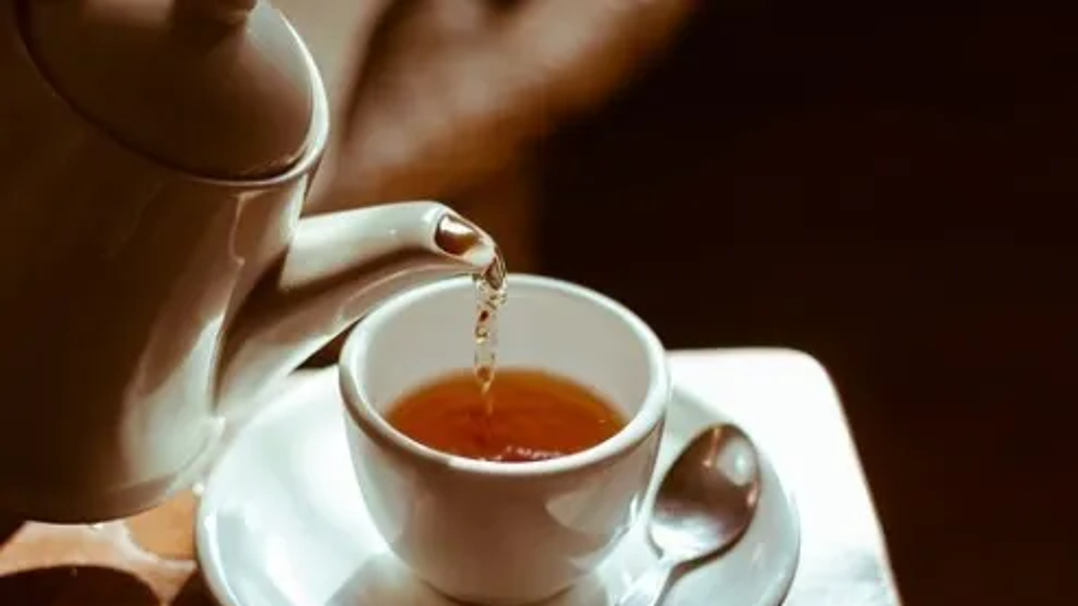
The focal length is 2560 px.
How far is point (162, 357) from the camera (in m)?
0.628
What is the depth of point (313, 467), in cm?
70.4
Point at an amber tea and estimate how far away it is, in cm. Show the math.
Position in the image: (510, 416)
Edge pixels: (388, 414), (624, 418)
Apparent size = √((624 - 388)² + (418 - 414)²) = 236 px
Actual size ≈ 6.4 cm
Distance from the camera = focal length × actual size / apparent size = 2560 × 6.4 / 236 = 69.4 cm
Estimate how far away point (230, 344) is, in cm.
64.4
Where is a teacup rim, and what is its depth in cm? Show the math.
Position in the image: (488, 467)
Edge pixels: (340, 379), (668, 392)
Apparent size = √((668 - 340)² + (392 - 379)²) = 328 px
Actual size ≈ 8.3 cm
Distance from the camera = focal length × actual size / apparent size = 2560 × 8.3 / 328 = 64.8 cm
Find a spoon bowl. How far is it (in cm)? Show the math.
Position in the image: (707, 495)
Edge pixels: (670, 558), (742, 432)
Apparent size = √((742 - 670)² + (558 - 432)²) = 145 px
Actual size ≈ 4.0 cm
Distance from the camera = focal length × actual size / apparent size = 2560 × 4.0 / 145 = 70.6 cm
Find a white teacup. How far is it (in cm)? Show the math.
Position in the image: (501, 499)
Edge pixels: (466, 600), (536, 276)
Apparent size = √((536 - 466)² + (600 - 276)²) = 331 px
Actual size ≈ 8.4 cm
Distance from the camera = focal length × actual size / apparent size = 2560 × 8.4 / 331 = 65.0 cm
